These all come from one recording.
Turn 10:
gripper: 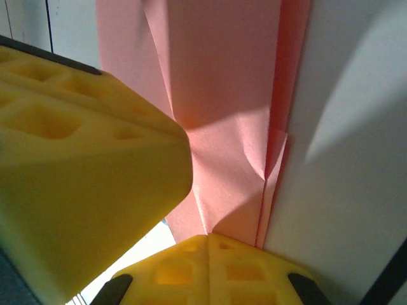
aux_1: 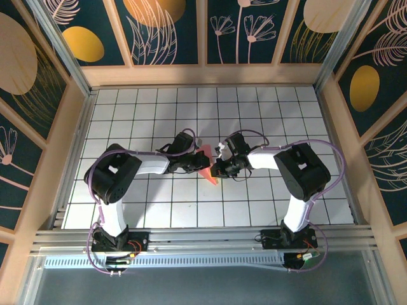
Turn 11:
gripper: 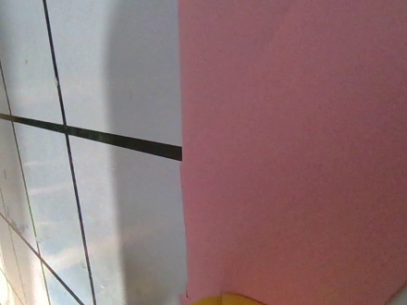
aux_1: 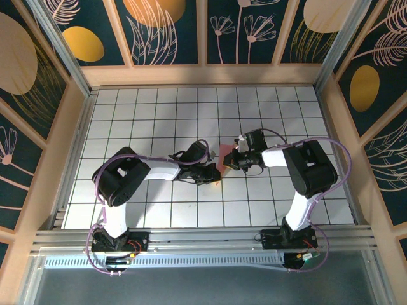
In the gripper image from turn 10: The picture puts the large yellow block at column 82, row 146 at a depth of 4.4 centimeters.
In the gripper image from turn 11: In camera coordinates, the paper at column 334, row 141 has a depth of 6.1 centimeters.
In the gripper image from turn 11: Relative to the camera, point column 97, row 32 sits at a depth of 12.2 centimeters.
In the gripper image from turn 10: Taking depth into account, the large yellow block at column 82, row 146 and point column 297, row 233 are 5.7 centimeters apart.
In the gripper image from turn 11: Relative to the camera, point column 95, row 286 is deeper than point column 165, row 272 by 5.9 centimeters.
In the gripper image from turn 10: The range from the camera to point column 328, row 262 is 6.3 centimeters.
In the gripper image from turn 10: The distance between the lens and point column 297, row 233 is 6.7 centimeters.
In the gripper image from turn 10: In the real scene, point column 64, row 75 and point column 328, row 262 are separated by 8.3 centimeters, point to point.
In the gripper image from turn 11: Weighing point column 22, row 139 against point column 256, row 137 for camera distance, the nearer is point column 256, row 137.
